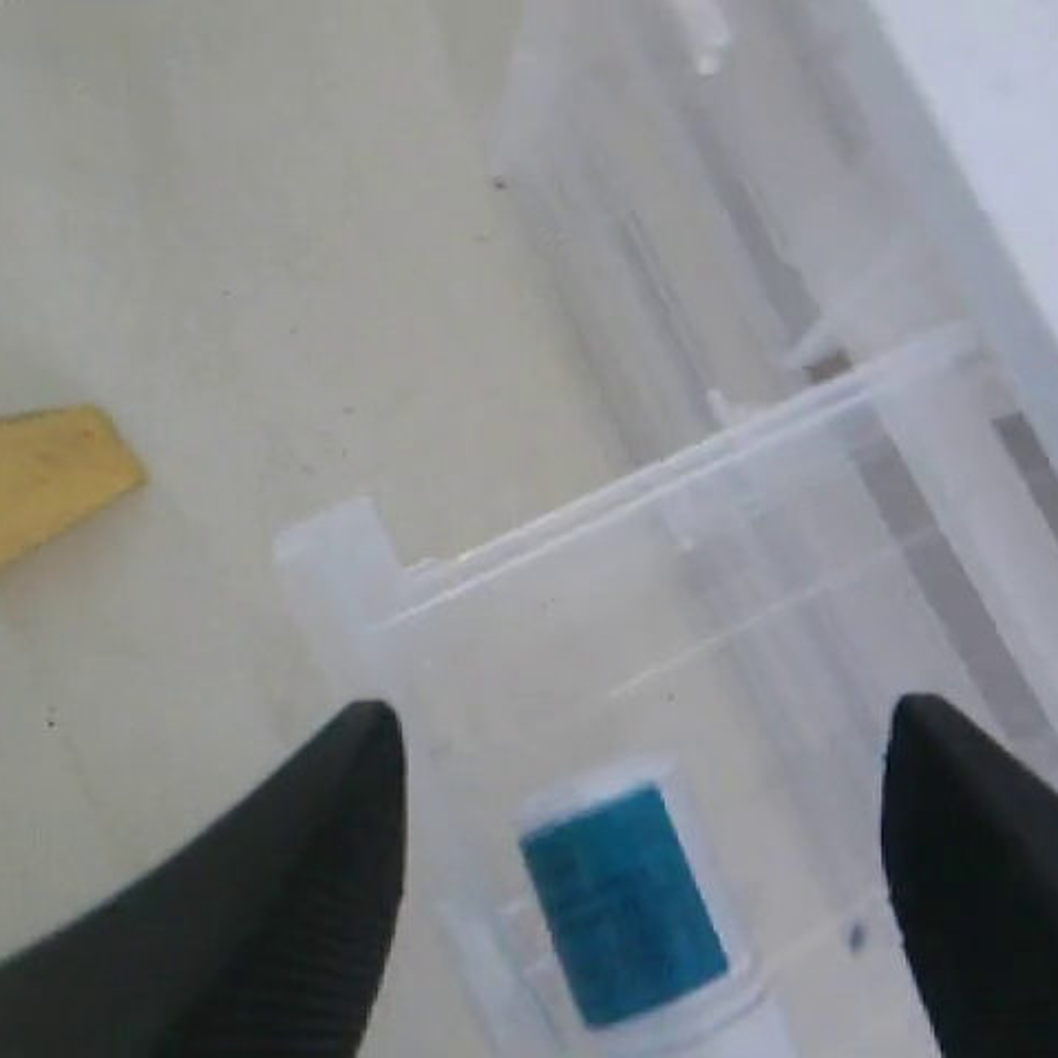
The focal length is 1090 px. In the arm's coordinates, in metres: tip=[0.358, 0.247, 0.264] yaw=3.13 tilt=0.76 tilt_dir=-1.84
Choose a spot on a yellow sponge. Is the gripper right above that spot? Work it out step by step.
Yellow sponge: at (32, 495)
Going straight down, the gripper lands at: (444, 867)
Offset right in the image ≈ -0.141 m
Offset up in the image ≈ 0.109 m
Image right, in the arm's axes = (cos(yaw), sin(yaw)) = (cos(3.13), sin(3.13)) = (-1.000, 0.012)
Image up, in the arm's axes = (-sin(yaw), cos(yaw)) = (-0.012, -1.000)
Move = offset right × image right + offset up × image up = -0.141 × (-1.000, 0.012) + 0.109 × (-0.012, -1.000) = (0.140, -0.111) m
Goal = tip + move = (0.358, 0.247) + (0.140, -0.111) = (0.498, 0.136) m
Length of the move = √(0.140² + (-0.111)²) = 0.179 m
Lined up (within 0.02 m)? 0.179 ≥ 0.02, so no
